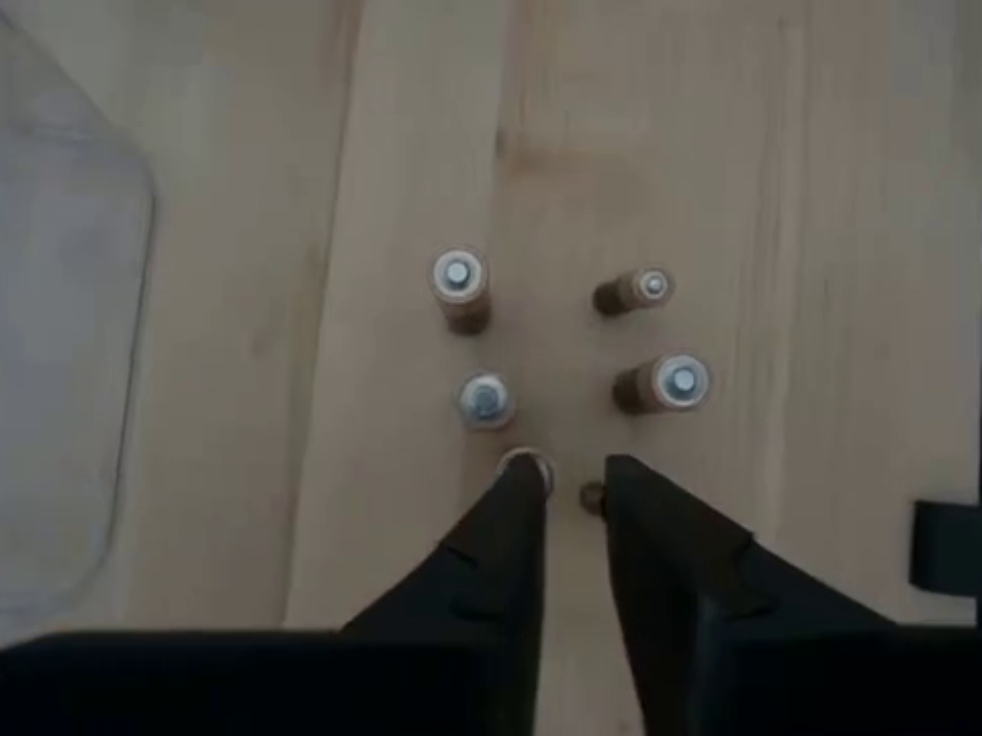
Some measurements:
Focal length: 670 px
Prompt: If I tell you to grab whichever is farther right in the image, which do you take, the copper-topped battery near 641,289 or the dark copper-ended battery near 459,277?
Response: the copper-topped battery

Prompt: For someone facing the lens head-on, which arm, left or right, would have to reach across their body to touch the copper-topped battery near 641,289?
Response: right

